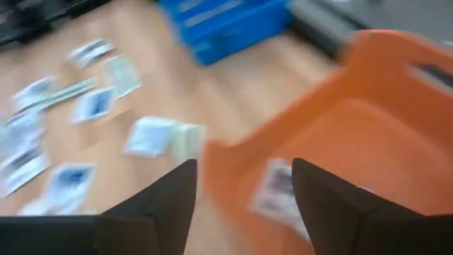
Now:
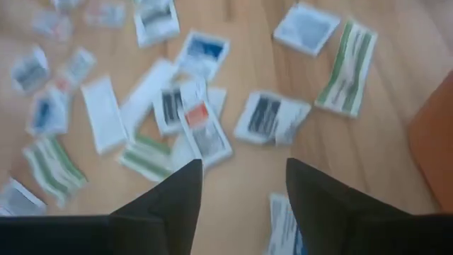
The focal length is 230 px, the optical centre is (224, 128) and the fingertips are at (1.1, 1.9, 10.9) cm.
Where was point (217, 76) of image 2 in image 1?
[88, 198]
